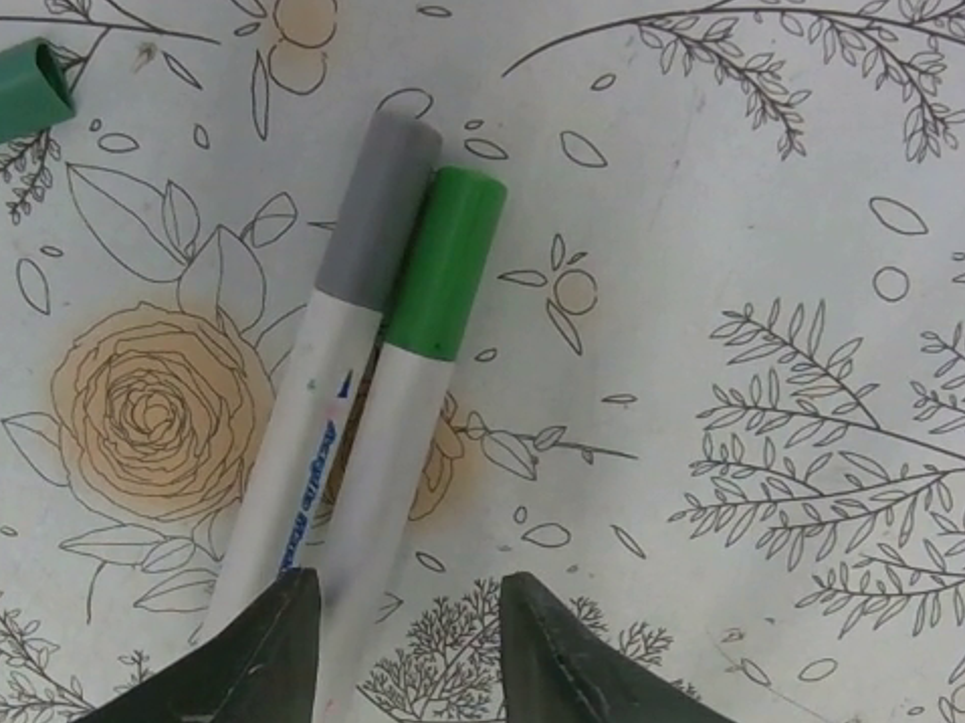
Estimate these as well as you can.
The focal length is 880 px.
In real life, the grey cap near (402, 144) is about 3cm long.
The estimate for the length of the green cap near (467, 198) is 3cm.
